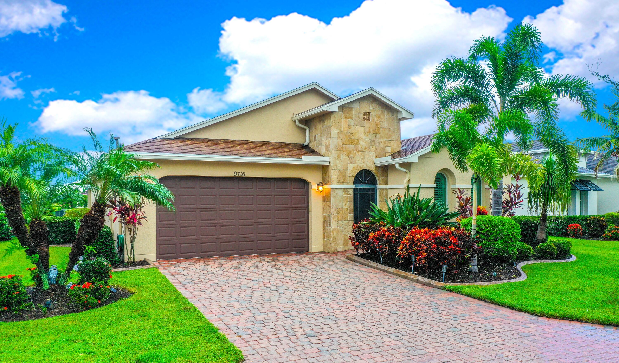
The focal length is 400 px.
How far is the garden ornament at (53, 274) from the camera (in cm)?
778.9
